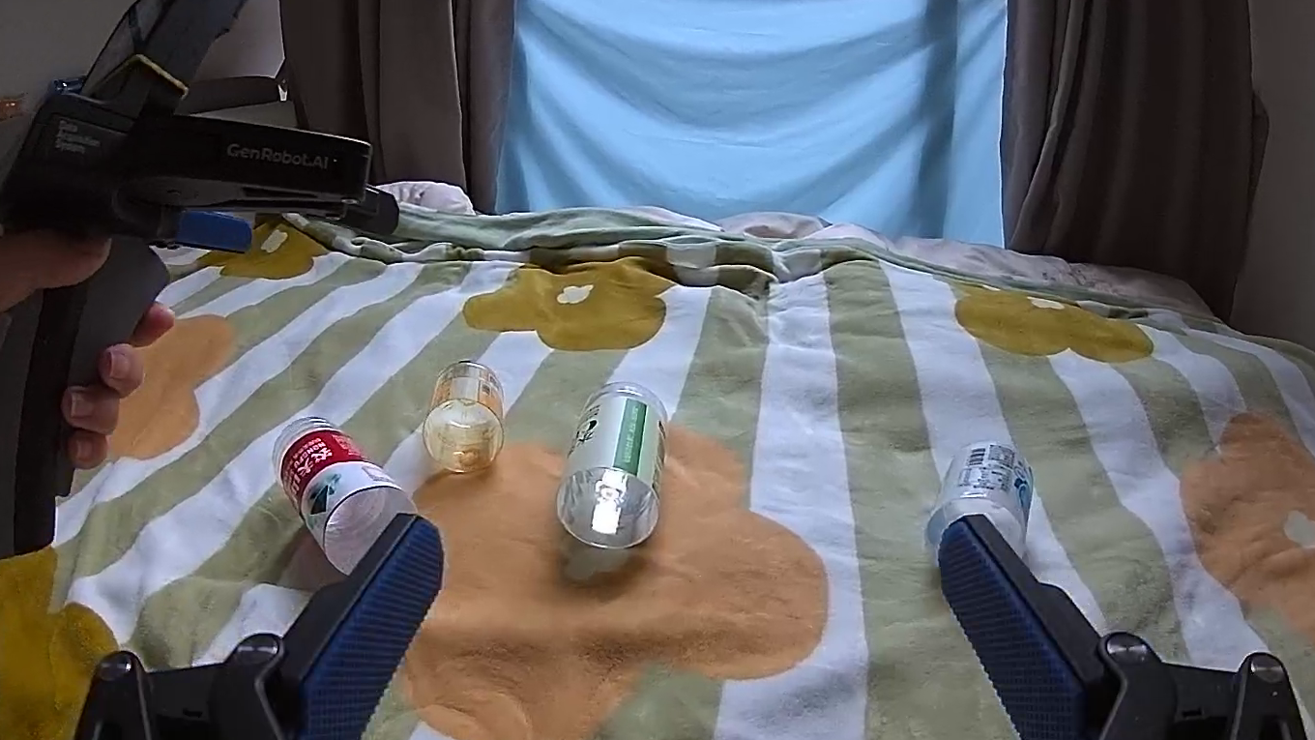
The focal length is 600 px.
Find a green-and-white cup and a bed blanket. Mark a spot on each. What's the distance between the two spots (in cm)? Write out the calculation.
Green-and-white cup: pixel (616, 467), depth: about 33.8 cm
Bed blanket: pixel (783, 661), depth: about 26.4 cm
Gap across the image: about 12.4 cm
Depth gap = 33.8 - 26.4 = 7.4 cm
Straight-line distance = sqrt(gap across the image^2 + depth gap^2) = sqrt(12.4^2 + 7.4^2) = 14.4 cm
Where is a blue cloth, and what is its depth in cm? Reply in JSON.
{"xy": [754, 90], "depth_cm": 113.9}
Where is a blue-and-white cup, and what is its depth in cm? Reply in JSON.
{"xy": [986, 479], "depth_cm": 31.1}
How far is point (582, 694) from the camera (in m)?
0.248
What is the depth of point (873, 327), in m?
0.596
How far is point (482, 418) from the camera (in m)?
0.419
